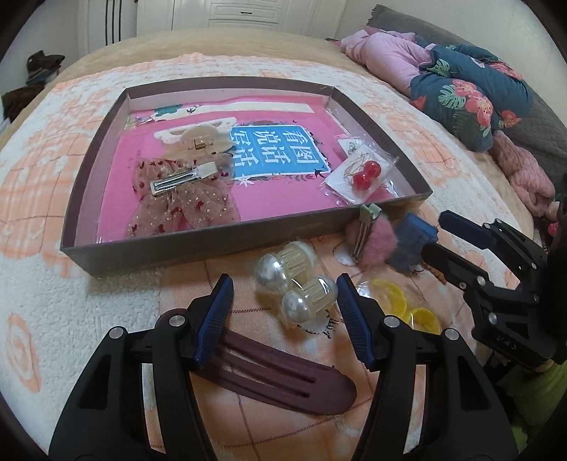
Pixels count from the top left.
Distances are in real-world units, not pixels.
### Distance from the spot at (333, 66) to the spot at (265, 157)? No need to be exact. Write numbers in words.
Six hundred twenty-one millimetres

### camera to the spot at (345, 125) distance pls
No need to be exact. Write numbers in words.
Two hundred seventy-eight millimetres

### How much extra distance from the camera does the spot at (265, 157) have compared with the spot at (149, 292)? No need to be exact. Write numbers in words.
Eighty-eight millimetres

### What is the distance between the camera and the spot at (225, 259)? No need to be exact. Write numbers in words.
One hundred thirty-three millimetres

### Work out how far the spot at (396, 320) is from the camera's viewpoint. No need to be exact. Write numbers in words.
Seventy-three millimetres

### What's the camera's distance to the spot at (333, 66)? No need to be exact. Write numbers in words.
Five hundred sixty-seven millimetres

